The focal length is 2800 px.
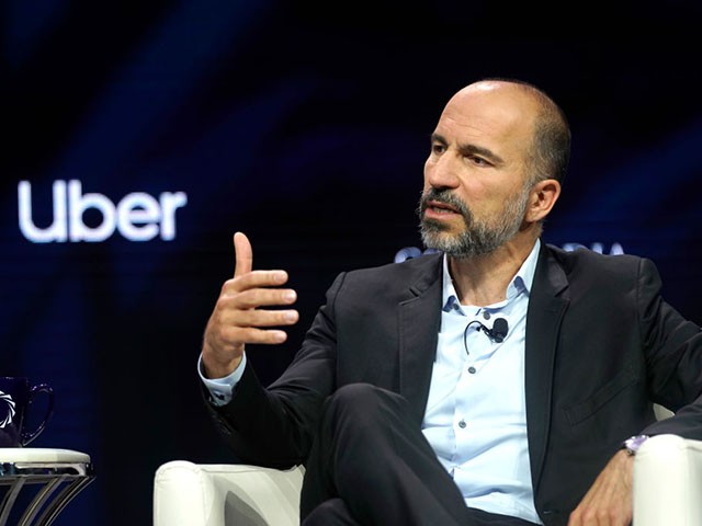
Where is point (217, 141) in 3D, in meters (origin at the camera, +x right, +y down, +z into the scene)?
(-0.39, -0.35, 8.20)

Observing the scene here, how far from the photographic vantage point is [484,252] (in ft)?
17.8

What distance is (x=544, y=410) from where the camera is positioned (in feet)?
16.6

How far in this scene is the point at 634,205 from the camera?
320 inches

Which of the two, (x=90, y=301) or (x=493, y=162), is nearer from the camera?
(x=493, y=162)

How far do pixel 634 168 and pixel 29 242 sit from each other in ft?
5.84

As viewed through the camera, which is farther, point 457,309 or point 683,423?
point 457,309

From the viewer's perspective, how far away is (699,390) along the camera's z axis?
5012 mm

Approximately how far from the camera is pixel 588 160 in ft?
26.7

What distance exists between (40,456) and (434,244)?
85 cm

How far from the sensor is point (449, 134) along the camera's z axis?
5.41 m

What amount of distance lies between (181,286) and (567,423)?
10.9 ft

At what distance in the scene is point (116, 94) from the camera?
8.29m

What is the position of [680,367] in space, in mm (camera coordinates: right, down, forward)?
(599, 190, 5098)

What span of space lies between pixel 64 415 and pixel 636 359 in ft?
11.1

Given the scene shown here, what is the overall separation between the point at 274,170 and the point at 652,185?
1.10 metres

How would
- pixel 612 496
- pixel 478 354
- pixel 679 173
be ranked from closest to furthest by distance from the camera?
1. pixel 612 496
2. pixel 478 354
3. pixel 679 173

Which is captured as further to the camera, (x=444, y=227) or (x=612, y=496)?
(x=444, y=227)

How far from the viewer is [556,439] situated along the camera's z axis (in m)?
5.02

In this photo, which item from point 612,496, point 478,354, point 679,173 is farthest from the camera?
point 679,173

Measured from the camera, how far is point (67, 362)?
8.27 m

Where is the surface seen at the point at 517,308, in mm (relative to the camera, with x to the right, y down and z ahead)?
(319, 87, 5391)

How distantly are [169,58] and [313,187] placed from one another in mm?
582
